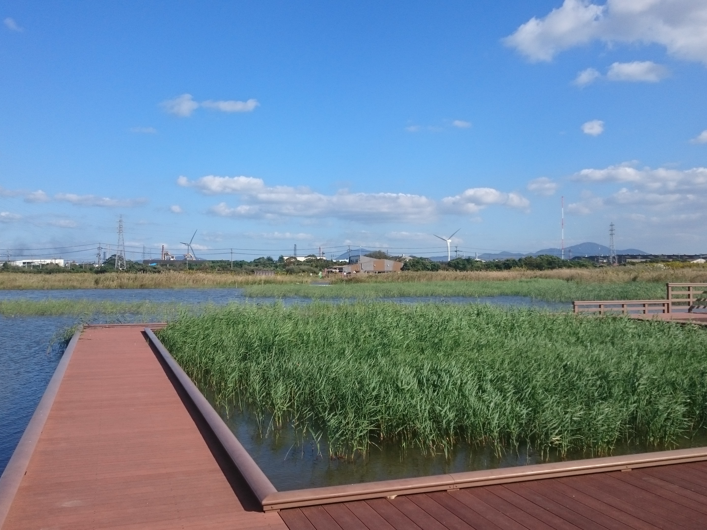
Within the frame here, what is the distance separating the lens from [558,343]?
11150 mm

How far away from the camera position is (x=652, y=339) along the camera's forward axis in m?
11.7

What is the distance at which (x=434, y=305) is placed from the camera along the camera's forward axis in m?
17.9

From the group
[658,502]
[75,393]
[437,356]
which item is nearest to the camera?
[658,502]

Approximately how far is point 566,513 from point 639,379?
4.43 meters

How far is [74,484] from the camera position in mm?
4861

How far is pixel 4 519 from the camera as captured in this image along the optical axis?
4.07 metres

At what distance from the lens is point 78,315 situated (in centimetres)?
2322

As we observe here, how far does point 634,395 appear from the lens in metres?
7.54

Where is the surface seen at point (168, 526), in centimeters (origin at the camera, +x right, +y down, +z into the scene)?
(-114, 162, 403)

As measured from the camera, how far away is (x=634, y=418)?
24.1 feet

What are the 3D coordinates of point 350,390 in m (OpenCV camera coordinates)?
(-0.04, 1.45, 7.50)

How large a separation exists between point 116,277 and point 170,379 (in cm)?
3781

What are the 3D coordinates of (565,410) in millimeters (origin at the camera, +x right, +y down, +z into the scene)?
(2240, 1539, 6904)

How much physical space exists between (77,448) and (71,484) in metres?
1.05

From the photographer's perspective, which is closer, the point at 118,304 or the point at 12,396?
the point at 12,396

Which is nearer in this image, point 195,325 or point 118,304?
point 195,325

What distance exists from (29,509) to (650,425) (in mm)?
5909

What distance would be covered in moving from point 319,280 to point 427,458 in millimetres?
48325

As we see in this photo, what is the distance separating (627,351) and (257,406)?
612 centimetres

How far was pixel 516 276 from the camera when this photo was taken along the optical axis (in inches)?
2054

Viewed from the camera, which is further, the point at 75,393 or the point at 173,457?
the point at 75,393

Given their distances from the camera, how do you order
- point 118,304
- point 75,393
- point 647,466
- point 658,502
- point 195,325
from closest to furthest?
point 658,502 < point 647,466 < point 75,393 < point 195,325 < point 118,304
